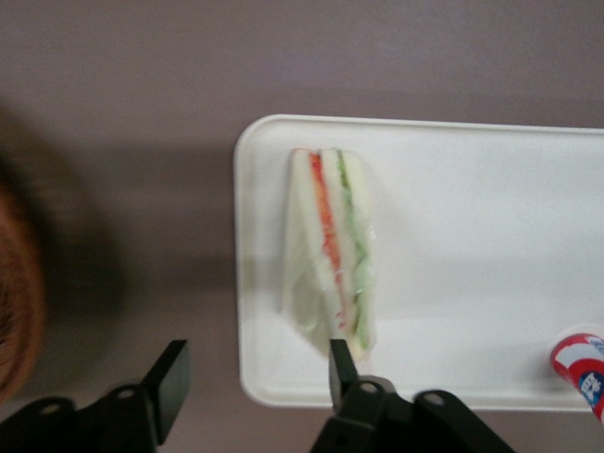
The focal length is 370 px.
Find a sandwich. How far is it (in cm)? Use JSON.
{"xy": [332, 249], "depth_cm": 24.5}
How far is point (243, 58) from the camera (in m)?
0.26
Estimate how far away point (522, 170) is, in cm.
28.4
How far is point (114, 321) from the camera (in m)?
0.33
